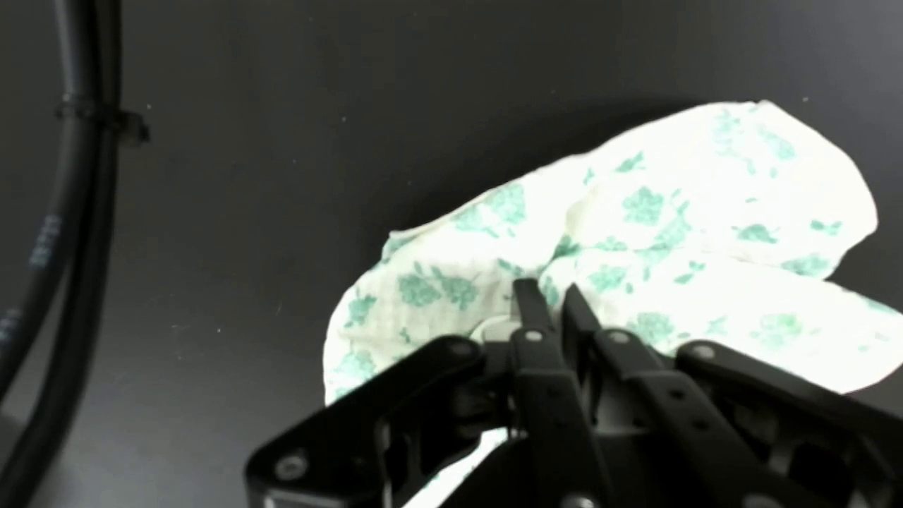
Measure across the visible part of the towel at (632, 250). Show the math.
Actual size ≈ 14.3 cm
Edge pixels: (381, 255), (851, 246)
Apparent size = √((851 - 381)² + (255 - 246)²) = 470 px
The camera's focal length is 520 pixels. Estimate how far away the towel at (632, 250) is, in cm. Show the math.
Depth = focal length · actual size / apparent size = 520 · 14.3 / 470 = 15.8 cm
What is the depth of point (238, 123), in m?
0.171
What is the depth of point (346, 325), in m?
0.175
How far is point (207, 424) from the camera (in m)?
0.236
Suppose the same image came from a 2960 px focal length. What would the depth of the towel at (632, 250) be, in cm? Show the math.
Depth = focal length · actual size / apparent size = 2960 · 14.3 / 470 = 90.1 cm
